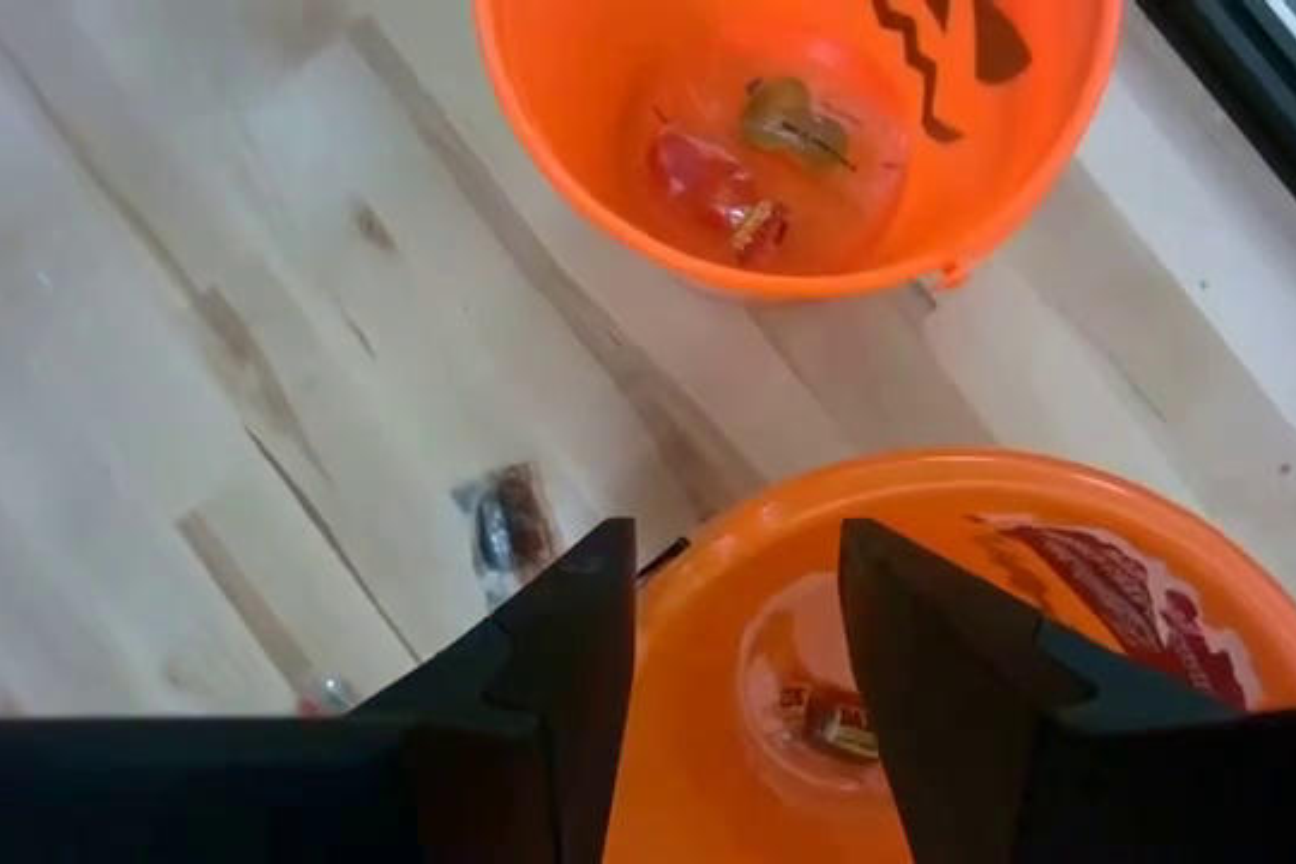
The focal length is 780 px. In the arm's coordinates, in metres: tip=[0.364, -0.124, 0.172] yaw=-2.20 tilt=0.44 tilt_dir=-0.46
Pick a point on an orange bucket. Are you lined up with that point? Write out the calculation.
Orange bucket: at (577, 51)
Where the gripper would land: (752, 543)
Gap right in the picture: about -0.050 m
Gap up in the picture: about 0.138 m
Picture right, in the arm's axes = (cos(yaw), sin(yaw)) = (cos(-2.20), sin(-2.20)) = (-0.589, -0.808)
Picture up, in the arm's axes = (-sin(yaw), cos(yaw)) = (0.808, -0.589)
Move = gap right * picture right + gap up * picture up = -0.050 * (-0.589, -0.808) + 0.138 * (0.808, -0.589) = (0.141, -0.041) m
Goal = tip + move = (0.364, -0.124) + (0.141, -0.041) = (0.505, -0.165) m
Distance to move = sqrt(0.141^2 + (-0.041)^2) = 0.147 m
Lined up (within 0.02 m)? 0.147 >= 0.02, so no
